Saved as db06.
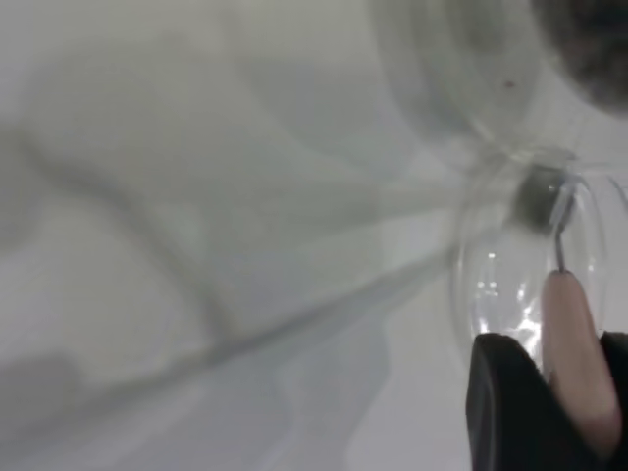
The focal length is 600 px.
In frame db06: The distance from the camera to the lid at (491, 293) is 201mm.
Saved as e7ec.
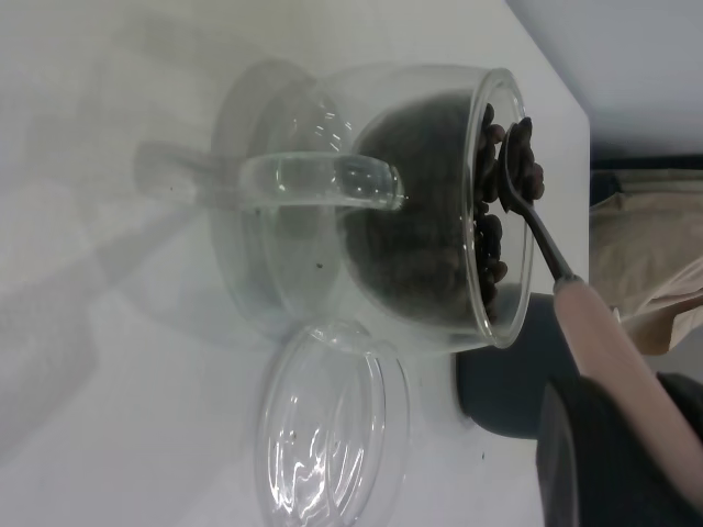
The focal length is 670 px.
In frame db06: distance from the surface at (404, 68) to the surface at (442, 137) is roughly 25mm
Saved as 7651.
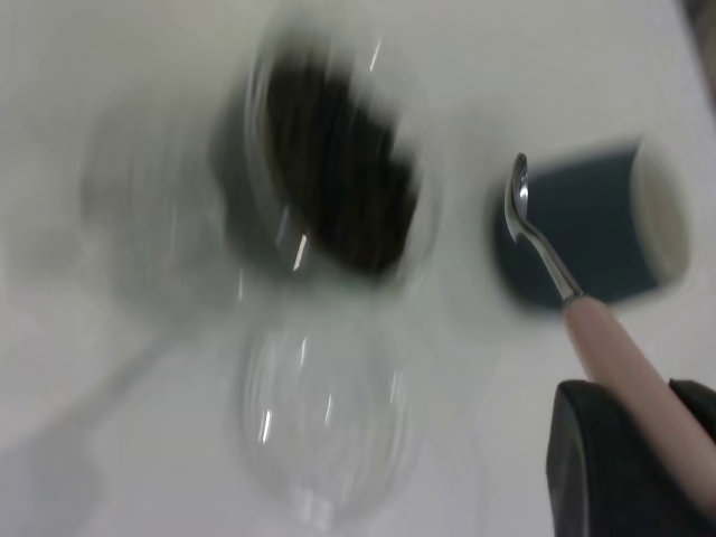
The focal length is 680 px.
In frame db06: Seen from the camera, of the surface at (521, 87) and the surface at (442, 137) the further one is the surface at (521, 87).
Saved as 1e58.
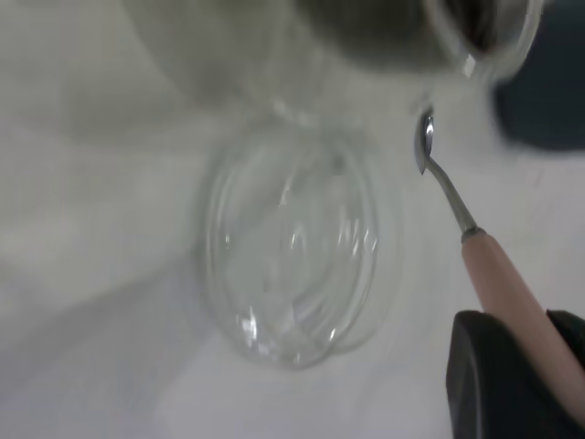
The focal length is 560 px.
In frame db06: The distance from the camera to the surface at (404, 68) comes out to 171mm.
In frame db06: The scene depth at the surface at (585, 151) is 250mm.
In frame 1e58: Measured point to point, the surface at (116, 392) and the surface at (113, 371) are 6mm apart.
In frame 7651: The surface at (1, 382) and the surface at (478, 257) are 260mm apart.
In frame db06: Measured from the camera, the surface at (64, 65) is 108mm away.
